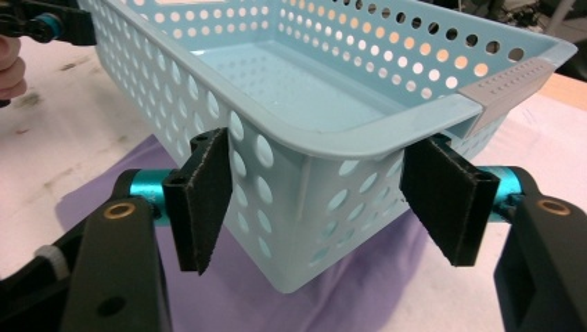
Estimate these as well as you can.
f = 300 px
The basket seen at (312, 118) has a depth from the camera of 9.6 in.
In this photo, of the cloth seen at (236, 291) and the surface at (326, 237), the one closer to the camera is the surface at (326, 237).
A string stretched from the basket seen at (312, 118) to the cloth seen at (236, 291) would measure 5.5 in.
Measured in 3D, the distance from the surface at (470, 90) to the surface at (53, 253) is 5.3 in.
